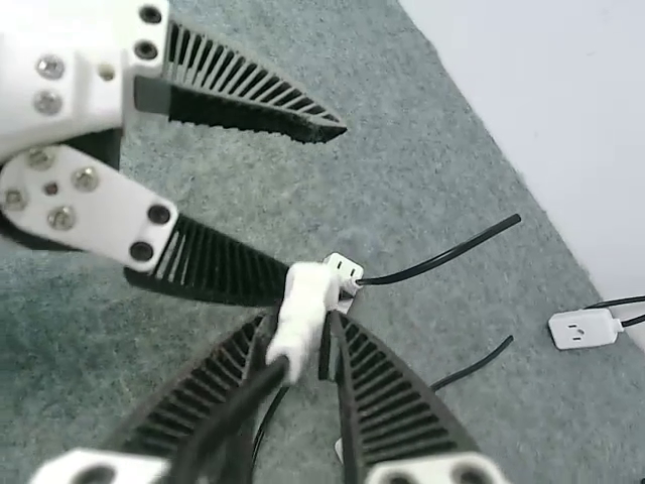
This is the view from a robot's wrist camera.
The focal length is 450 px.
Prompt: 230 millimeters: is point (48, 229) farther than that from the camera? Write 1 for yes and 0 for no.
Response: 0

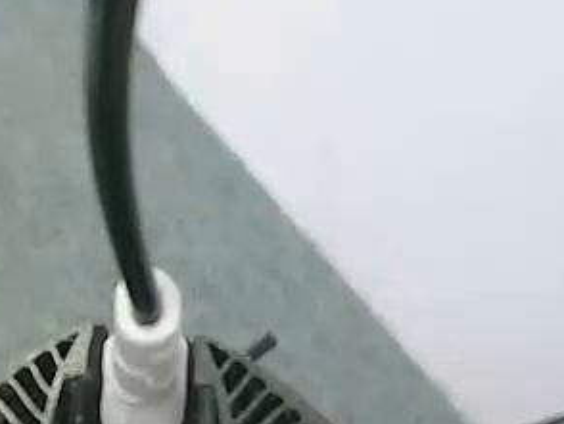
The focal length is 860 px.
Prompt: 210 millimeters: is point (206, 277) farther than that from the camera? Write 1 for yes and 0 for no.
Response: 1

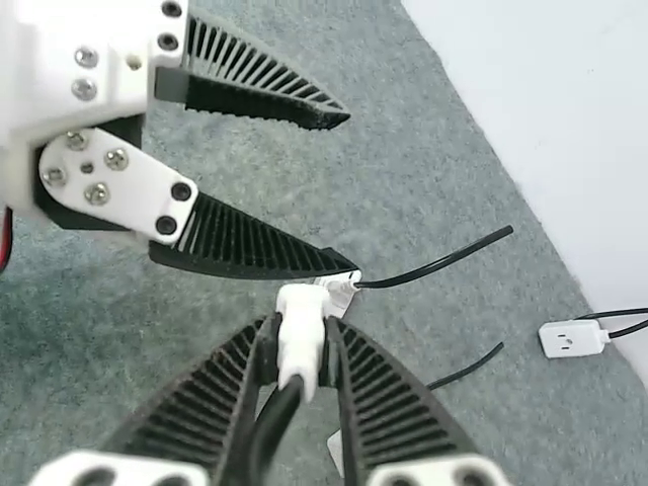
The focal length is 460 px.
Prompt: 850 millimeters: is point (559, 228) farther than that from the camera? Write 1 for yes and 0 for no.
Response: 0

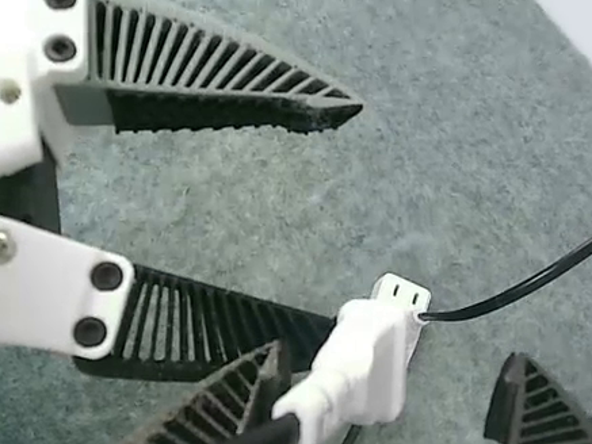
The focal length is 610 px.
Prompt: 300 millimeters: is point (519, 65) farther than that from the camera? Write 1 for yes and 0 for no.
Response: 1

